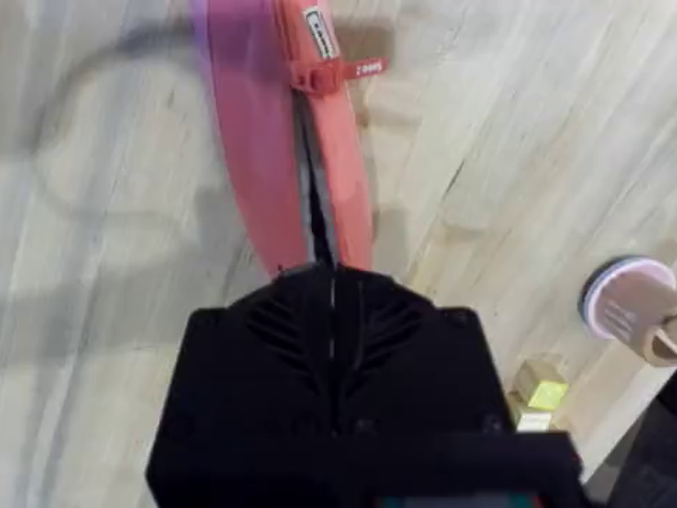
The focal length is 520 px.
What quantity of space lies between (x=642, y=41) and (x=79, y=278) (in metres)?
0.446

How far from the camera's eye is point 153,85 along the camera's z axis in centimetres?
33.4

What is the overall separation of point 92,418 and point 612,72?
49.9 cm

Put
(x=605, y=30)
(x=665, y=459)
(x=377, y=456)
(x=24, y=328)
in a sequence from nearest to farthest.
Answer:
(x=377, y=456) → (x=605, y=30) → (x=24, y=328) → (x=665, y=459)

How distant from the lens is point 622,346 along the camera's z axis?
499 mm

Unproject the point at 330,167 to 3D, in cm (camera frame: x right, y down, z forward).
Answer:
(-0.4, -4.7, 27.9)

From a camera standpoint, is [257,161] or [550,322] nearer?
[257,161]

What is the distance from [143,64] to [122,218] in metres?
0.109

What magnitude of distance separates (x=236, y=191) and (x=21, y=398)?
0.265 metres

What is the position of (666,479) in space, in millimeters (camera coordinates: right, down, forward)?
(1378, 947, 2206)

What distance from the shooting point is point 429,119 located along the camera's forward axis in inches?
14.65

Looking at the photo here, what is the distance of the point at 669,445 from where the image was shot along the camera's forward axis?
209.1 cm

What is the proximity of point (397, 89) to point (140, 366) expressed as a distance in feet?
0.982

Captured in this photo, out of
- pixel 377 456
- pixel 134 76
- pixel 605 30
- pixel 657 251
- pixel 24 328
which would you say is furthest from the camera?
pixel 657 251

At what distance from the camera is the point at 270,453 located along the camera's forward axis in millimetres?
103

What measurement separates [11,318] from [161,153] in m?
0.177

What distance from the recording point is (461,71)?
0.360 metres

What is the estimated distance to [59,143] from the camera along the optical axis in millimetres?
340

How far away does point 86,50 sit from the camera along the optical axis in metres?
0.319

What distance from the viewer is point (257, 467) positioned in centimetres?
10.0

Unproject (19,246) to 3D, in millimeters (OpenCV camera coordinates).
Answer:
(-230, -6, 366)

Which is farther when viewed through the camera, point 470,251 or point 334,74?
point 470,251
